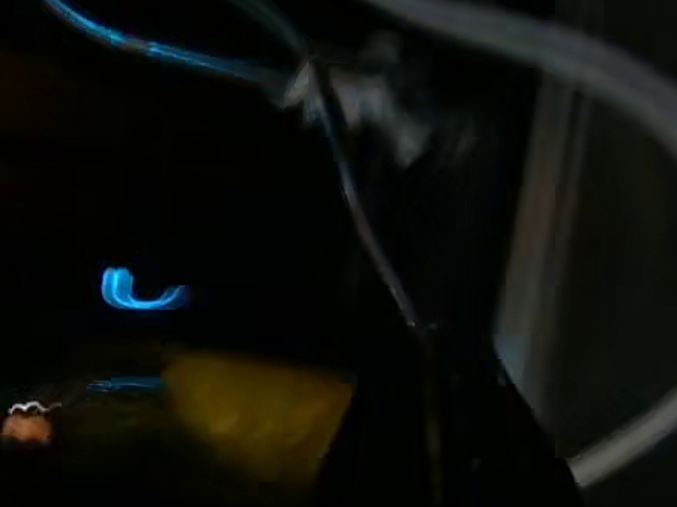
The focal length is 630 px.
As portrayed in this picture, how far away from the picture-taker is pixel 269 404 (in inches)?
15.17

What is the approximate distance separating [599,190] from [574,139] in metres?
0.03

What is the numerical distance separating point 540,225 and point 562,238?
0.045 feet

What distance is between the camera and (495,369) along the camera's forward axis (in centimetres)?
8.5

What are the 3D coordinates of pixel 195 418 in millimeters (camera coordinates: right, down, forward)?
(-86, 100, 387)

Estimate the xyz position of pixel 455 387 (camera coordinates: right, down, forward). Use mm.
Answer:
(15, 17, 81)

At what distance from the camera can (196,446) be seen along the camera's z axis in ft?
1.27

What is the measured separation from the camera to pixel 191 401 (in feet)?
1.27

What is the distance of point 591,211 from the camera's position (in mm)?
350

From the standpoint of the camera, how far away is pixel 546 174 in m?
0.35

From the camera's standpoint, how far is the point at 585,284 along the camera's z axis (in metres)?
0.35

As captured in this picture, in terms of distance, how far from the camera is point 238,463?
1.263ft

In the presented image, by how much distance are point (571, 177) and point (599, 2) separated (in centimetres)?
10.2

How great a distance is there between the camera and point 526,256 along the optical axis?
35.2 centimetres

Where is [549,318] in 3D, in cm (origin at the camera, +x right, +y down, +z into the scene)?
(11.8, 3.6, 34.6)
